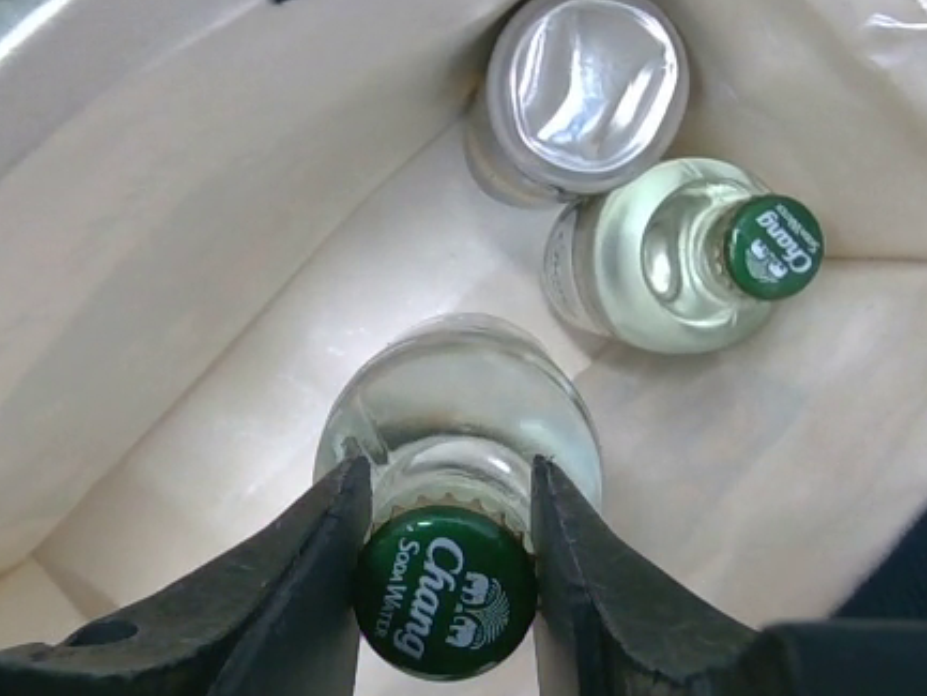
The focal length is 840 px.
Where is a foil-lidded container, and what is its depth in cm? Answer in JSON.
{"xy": [579, 108], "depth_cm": 22.5}
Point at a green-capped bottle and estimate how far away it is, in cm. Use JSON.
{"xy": [450, 414], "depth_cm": 16.1}
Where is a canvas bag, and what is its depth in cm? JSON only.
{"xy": [80, 322], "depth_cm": 21.2}
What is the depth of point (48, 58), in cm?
11.9
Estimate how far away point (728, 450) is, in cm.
25.3
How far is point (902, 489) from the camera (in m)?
0.175
